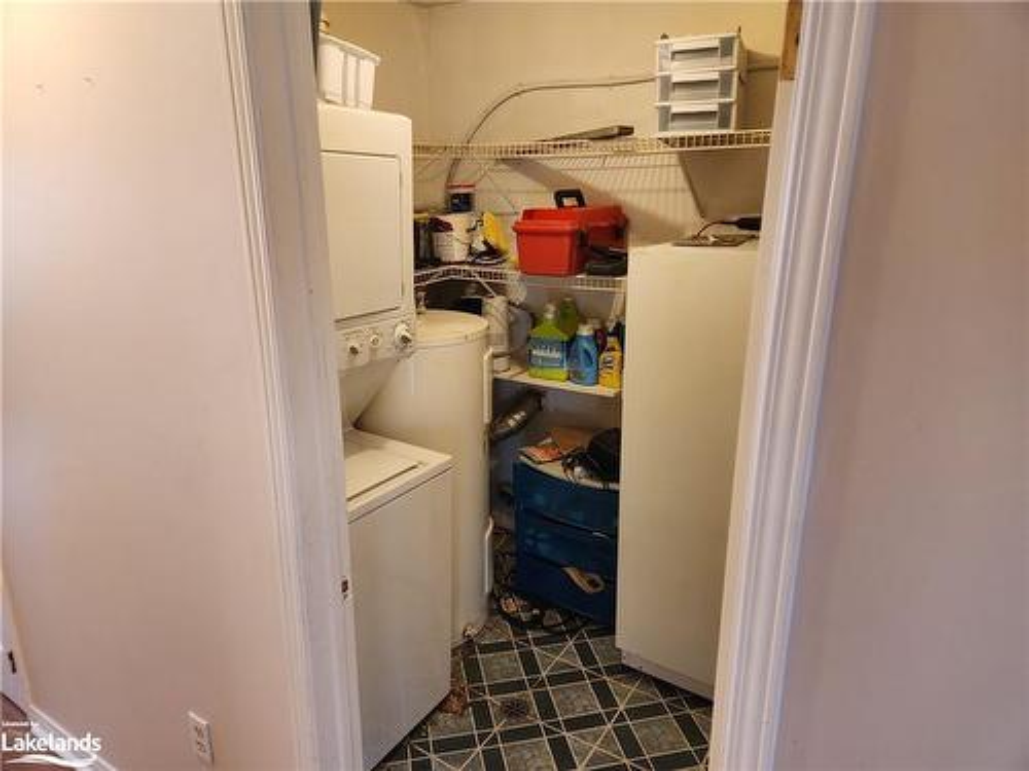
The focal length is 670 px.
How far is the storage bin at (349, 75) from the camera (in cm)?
163.2
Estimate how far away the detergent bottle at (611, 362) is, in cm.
231.2
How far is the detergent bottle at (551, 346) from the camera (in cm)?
243.8
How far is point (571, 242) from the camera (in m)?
2.22
